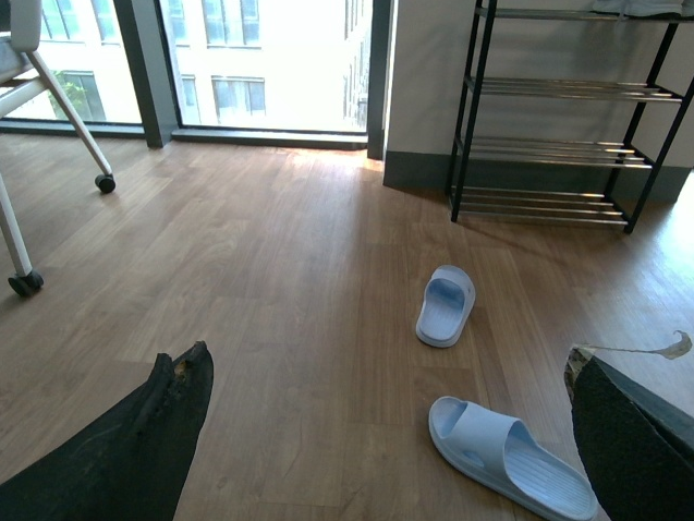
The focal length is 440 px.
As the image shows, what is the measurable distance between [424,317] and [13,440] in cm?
69.8

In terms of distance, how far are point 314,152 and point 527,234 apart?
0.956 m

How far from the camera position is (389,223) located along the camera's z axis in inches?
48.97

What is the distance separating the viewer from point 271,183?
1506 mm

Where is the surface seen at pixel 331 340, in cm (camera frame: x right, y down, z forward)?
(-2.9, 15.2, 82.3)

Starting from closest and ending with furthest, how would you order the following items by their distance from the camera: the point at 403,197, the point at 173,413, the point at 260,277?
1. the point at 173,413
2. the point at 260,277
3. the point at 403,197

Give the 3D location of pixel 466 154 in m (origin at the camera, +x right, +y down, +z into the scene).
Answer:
(0.324, -0.287, 1.177)

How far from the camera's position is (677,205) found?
1.360 meters

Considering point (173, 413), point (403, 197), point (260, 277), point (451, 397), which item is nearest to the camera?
point (173, 413)

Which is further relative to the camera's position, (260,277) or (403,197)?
(403,197)

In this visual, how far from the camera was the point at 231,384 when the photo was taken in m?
0.731

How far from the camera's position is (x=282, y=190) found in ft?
4.786

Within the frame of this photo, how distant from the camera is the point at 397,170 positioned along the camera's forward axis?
138.9 cm

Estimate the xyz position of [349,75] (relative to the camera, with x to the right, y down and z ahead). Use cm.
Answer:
(0.9, -73.4, 173.4)

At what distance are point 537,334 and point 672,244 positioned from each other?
1.991ft

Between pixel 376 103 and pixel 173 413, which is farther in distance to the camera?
pixel 376 103

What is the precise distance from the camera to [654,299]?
938 millimetres

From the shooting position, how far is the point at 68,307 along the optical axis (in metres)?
0.903

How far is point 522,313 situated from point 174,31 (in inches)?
65.23

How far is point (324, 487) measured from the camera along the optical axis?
58.9cm

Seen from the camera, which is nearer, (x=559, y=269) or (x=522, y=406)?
(x=522, y=406)

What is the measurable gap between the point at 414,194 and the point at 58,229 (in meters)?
1.060

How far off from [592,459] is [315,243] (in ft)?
3.497
